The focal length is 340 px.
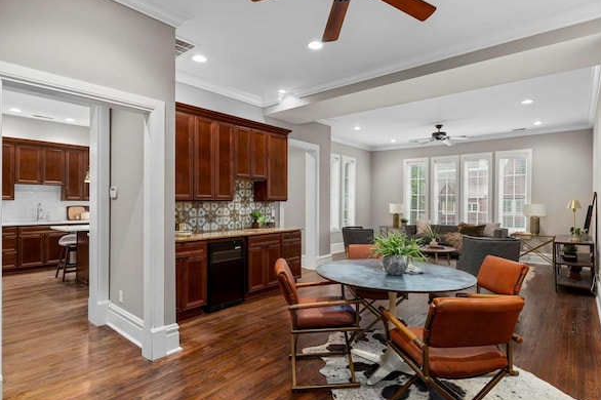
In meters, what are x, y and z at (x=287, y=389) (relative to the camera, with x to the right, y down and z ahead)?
(-0.09, 1.39, 2.48)

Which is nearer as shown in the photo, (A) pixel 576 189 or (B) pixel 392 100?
(B) pixel 392 100

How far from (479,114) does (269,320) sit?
211 inches

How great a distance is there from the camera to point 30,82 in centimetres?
231

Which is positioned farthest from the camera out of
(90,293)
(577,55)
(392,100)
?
(392,100)

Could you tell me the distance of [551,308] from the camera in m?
4.33

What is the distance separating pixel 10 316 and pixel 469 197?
906 centimetres

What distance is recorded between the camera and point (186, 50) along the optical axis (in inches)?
148

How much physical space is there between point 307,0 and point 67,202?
7246 millimetres

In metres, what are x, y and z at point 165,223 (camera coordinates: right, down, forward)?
(-1.20, 0.21, 3.07)

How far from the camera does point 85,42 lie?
8.45ft

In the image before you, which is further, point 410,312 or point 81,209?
point 81,209

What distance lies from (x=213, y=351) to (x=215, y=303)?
1153 mm

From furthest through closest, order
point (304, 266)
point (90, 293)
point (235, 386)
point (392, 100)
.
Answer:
point (304, 266), point (392, 100), point (90, 293), point (235, 386)

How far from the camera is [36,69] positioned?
2.34 m

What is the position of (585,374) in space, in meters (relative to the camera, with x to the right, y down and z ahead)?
(2.25, 1.38, 2.60)

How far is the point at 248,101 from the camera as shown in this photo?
5.41m

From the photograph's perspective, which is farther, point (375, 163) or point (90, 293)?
point (375, 163)

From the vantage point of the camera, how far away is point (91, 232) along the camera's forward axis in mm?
3822

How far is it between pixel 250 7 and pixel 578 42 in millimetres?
2953

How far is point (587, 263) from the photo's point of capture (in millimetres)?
4977

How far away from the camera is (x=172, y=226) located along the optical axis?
10.4 feet

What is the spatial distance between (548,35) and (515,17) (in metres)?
0.37
